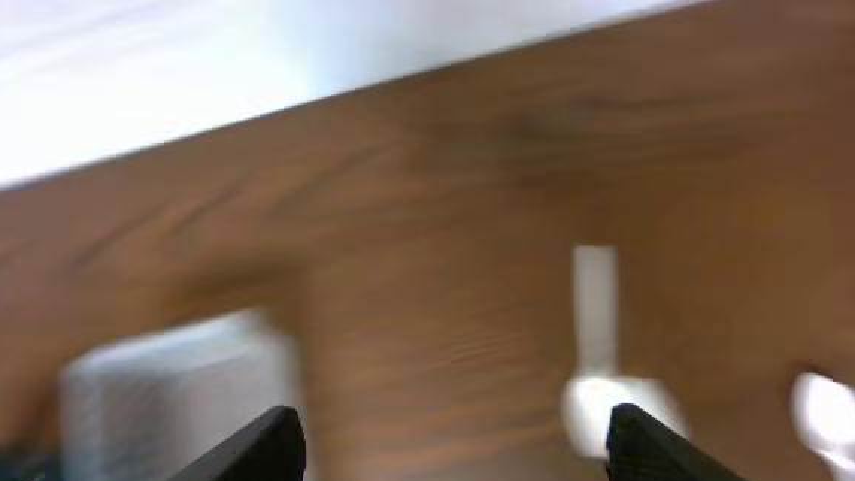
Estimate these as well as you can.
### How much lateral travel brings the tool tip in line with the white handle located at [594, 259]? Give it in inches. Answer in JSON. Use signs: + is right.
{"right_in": 4.8}

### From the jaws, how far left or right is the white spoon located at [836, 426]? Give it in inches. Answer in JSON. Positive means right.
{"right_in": 11.6}

